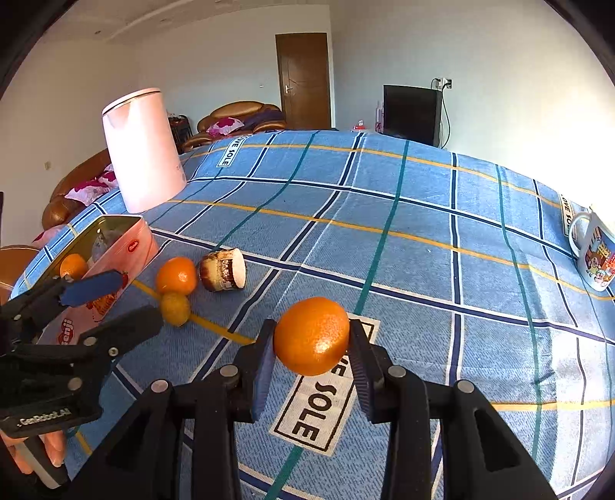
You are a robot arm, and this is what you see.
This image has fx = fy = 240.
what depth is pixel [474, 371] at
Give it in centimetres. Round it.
Approximately 12 centimetres.

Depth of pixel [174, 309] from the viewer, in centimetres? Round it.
That's 15 centimetres.

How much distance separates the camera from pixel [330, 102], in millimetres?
That's 3545 millimetres.

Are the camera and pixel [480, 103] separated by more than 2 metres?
nope

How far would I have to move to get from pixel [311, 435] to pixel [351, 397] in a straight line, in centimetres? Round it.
About 3 centimetres, straight-line.

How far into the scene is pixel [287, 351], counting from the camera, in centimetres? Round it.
Its depth is about 10 centimetres.

